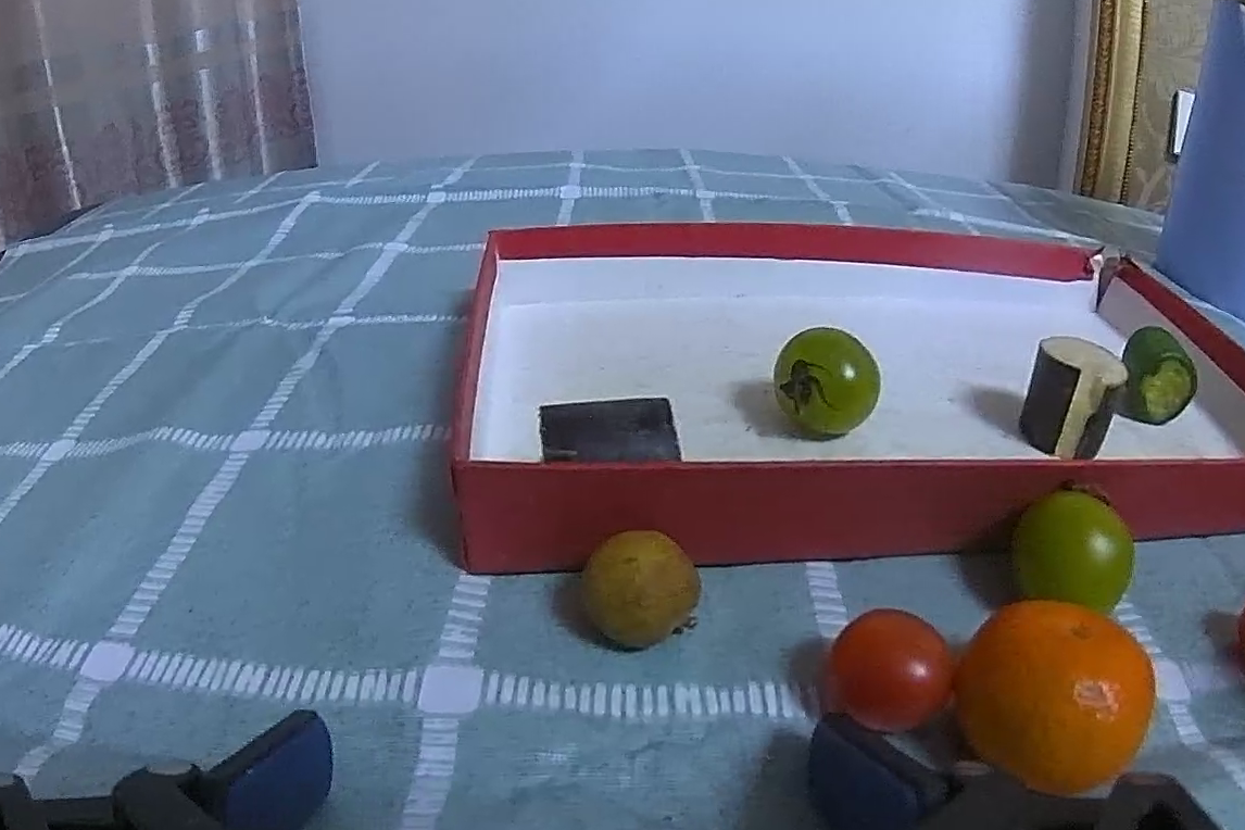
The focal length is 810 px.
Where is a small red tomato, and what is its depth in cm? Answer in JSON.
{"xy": [893, 668], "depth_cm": 15.0}
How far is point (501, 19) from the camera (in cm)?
103.1
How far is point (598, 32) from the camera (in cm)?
101.2
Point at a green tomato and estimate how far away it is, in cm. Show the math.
Position in the image: (826, 374)
Edges: (788, 343), (864, 420)
Span in the image = √((864 - 788)² + (420 - 343)²) = 108 px
True span ≈ 3.3 cm
Depth = focal length × true span / span in the image = 810 × 3.3 / 108 = 24.8 cm
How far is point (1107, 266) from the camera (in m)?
0.334
